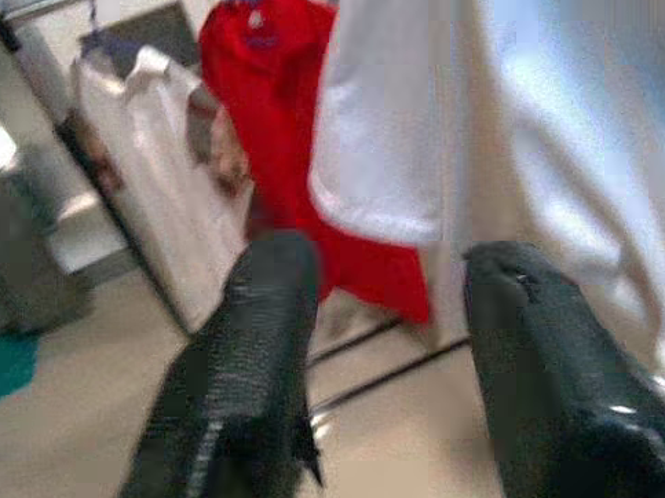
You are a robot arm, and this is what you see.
The depth of the point at (80, 139) is 35.3 inches.
The scene depth at the point at (121, 196) is 38.5 inches.
Of the point at (174, 211) and the point at (377, 13), the one farther from the camera is the point at (174, 211).
When the point at (306, 264) and the point at (365, 112) are compared by camera distance, the farther is the point at (365, 112).
A string stretched from the point at (377, 13) to the point at (426, 74) would measure 1.7 inches.
From where the picture was taken, the point at (426, 74) is about 12.3 inches away.
The Euclidean distance from the point at (121, 196) to the point at (365, 112) measures 29.4 inches.
